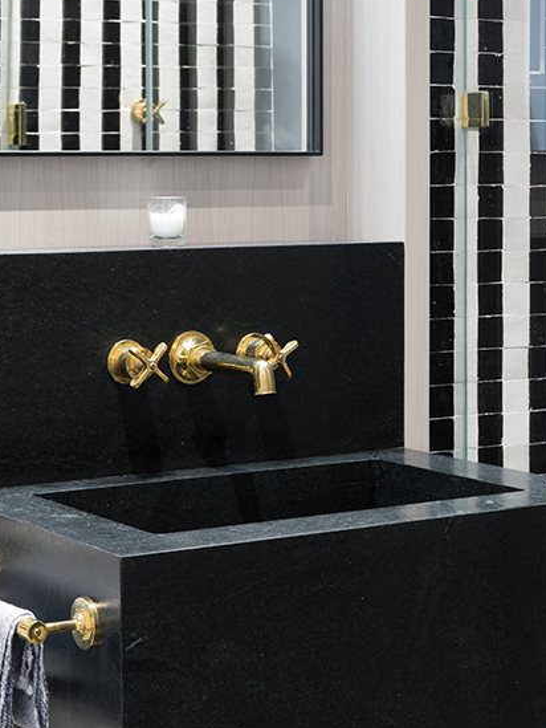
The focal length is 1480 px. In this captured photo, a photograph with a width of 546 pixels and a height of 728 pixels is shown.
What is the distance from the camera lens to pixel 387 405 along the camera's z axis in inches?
90.8

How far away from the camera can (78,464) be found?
6.71 ft

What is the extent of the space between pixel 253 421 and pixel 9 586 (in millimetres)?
507

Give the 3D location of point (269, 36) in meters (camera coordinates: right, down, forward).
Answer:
(-0.01, -0.50, 2.26)

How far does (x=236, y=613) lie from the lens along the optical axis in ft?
5.40

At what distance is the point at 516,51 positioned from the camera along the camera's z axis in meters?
2.04

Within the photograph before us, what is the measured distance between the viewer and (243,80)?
224cm

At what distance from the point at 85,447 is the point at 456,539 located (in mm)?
546

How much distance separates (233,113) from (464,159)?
36 centimetres

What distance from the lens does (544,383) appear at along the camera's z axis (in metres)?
2.03

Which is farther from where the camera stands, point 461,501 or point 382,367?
point 382,367

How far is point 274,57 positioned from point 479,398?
0.61 meters

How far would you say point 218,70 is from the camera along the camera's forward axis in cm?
221

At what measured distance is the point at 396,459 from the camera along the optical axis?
2.22 m

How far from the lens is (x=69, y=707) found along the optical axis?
5.52 feet

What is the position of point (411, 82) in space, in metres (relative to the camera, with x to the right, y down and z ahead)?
(0.21, -0.43, 2.23)

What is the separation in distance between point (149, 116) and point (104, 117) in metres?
0.07

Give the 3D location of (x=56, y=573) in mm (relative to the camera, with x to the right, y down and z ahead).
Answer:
(-246, 237, 1696)

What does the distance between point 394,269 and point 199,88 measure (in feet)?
1.34
